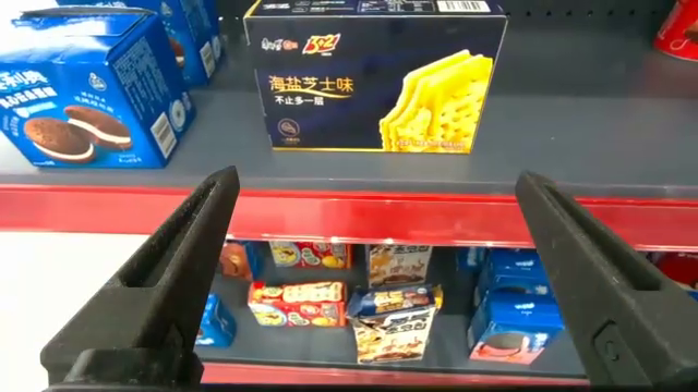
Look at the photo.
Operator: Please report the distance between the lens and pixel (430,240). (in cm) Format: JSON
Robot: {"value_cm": 26.6}
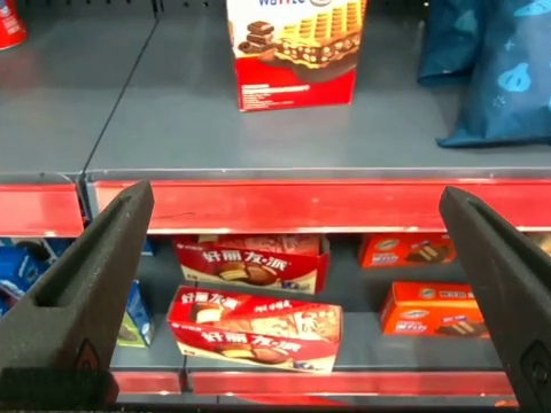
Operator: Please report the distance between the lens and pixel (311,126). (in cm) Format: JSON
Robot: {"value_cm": 31.2}
